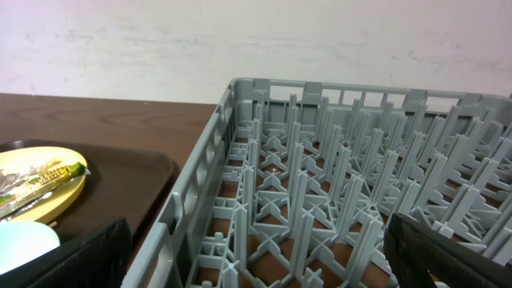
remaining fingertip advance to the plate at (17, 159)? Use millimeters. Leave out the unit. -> 256
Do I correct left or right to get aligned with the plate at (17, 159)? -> left
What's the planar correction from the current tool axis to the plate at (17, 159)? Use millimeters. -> left: 346, then down: 106
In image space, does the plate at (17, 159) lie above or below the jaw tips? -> above
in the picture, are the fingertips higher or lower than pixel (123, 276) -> higher
